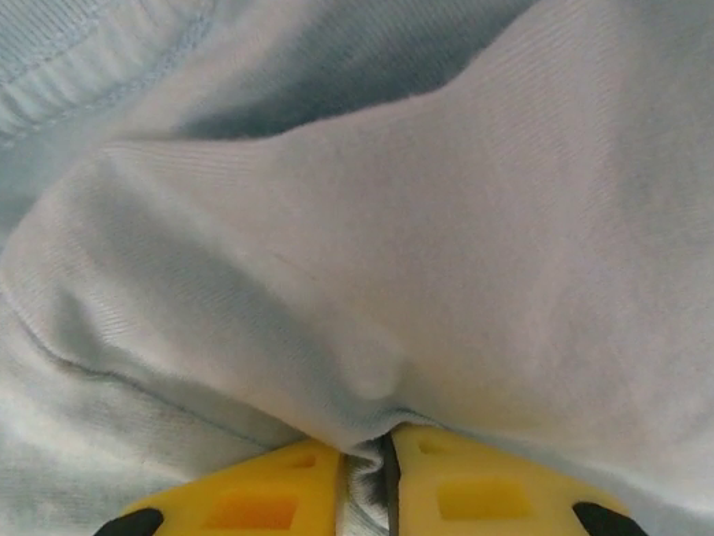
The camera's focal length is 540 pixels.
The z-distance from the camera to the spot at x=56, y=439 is 8.6 cm.
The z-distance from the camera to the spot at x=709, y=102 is 6.0 cm.
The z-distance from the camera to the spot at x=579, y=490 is 6.8 cm.
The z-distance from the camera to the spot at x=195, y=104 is 6.9 cm.
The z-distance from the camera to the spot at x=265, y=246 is 7.3 cm.
